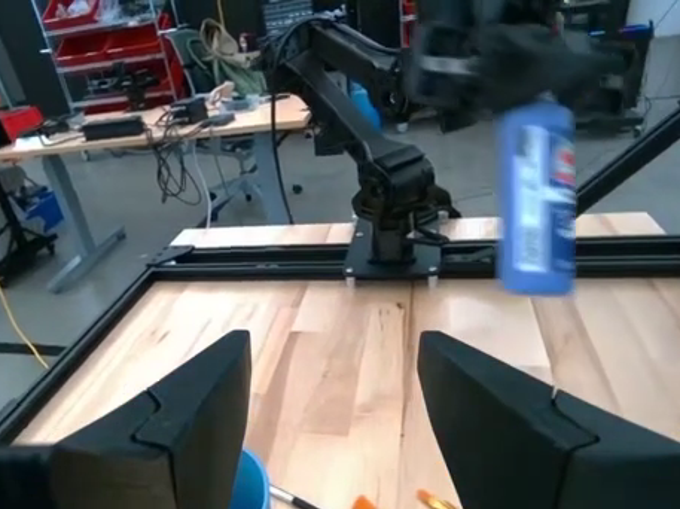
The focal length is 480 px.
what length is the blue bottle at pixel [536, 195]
138 mm
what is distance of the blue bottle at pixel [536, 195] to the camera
333 mm
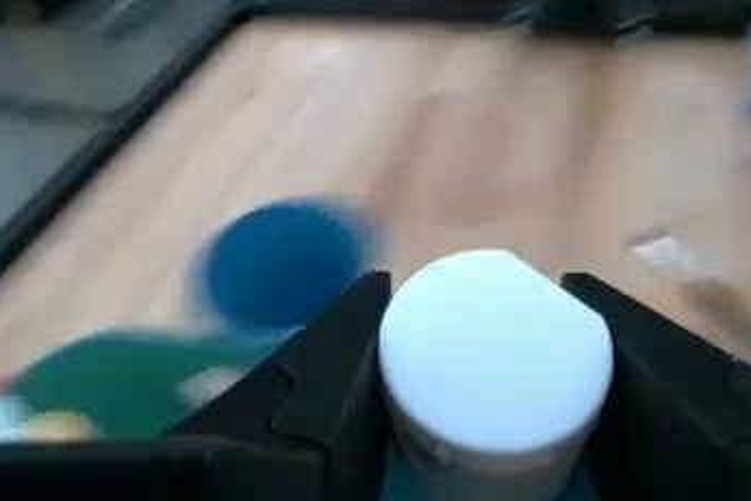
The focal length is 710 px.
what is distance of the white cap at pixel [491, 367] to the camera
79 mm
